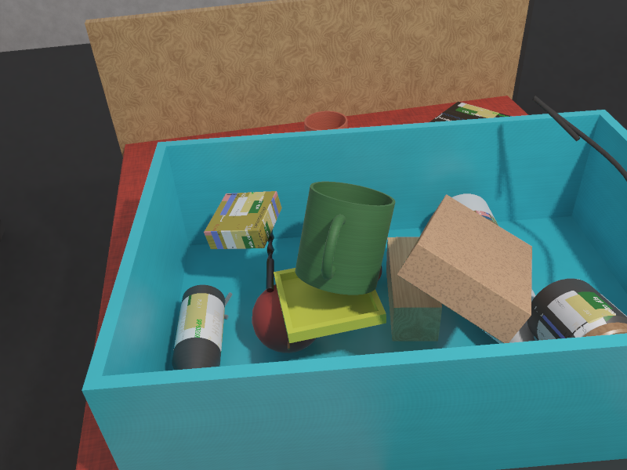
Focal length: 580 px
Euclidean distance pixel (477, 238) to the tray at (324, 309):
17.6 cm.
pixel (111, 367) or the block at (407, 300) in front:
Pixel (111, 367).
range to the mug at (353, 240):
55.8 cm.
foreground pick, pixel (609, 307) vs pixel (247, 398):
Pixel (247, 398).
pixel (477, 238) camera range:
59.4 cm.
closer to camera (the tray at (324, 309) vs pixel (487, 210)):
The tray at (324, 309).
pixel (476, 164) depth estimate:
80.6 cm.
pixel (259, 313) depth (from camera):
65.1 cm.
